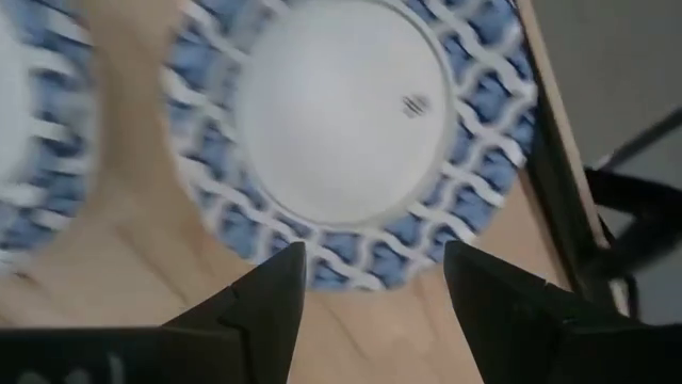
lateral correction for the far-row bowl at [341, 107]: left
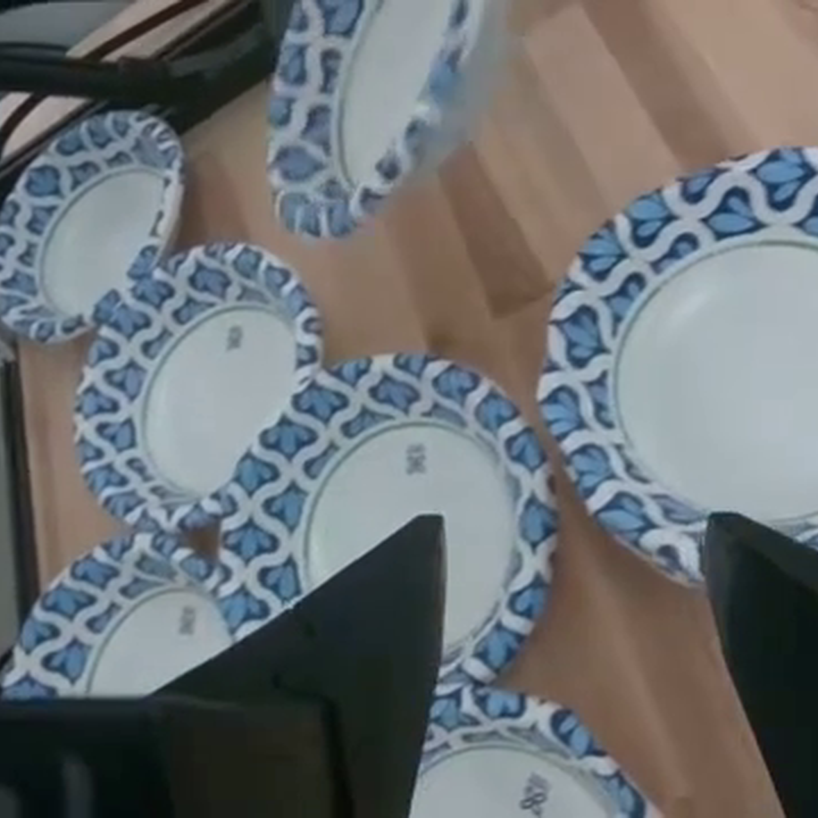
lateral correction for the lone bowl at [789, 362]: right
